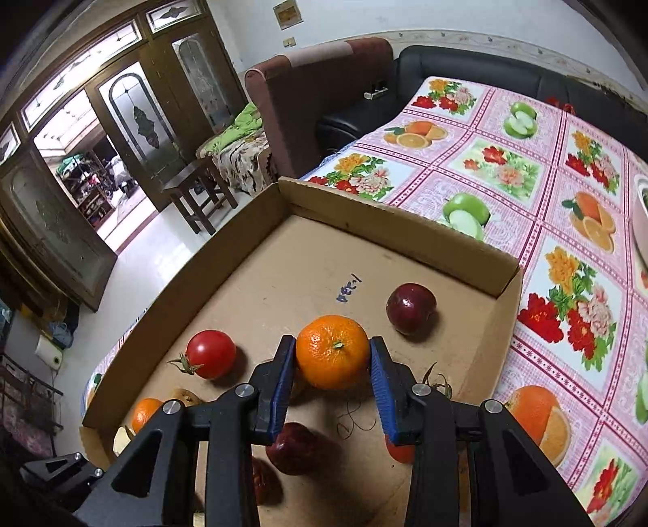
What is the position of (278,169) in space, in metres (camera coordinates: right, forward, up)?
(-0.299, 1.311, 0.630)

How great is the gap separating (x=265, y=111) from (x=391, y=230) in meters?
1.163

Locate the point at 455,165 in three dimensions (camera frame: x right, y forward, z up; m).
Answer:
(0.134, 0.223, 0.122)

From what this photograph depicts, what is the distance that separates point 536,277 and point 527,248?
0.092ft

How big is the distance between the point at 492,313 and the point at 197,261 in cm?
21.5

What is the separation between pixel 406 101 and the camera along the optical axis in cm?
108.0

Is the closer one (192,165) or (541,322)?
(541,322)

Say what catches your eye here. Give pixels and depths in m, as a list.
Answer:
- box [405, 239]: 0.157 m
- plum [411, 308]: 0.129 m

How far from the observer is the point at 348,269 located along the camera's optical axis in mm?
176

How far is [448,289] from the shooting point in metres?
0.151

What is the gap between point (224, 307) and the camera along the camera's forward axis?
0.182 metres

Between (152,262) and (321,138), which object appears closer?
(321,138)

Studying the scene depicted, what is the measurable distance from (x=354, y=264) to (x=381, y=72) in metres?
1.592

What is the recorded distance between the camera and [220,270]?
0.195 metres

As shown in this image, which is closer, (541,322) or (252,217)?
(541,322)

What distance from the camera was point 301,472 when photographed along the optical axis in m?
0.094

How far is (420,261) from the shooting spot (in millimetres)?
163

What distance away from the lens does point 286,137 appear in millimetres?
1059
